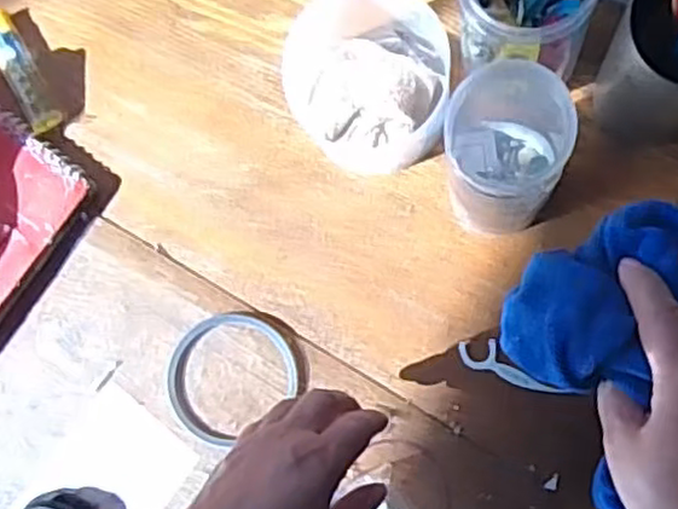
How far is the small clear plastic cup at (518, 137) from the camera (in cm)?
44.5
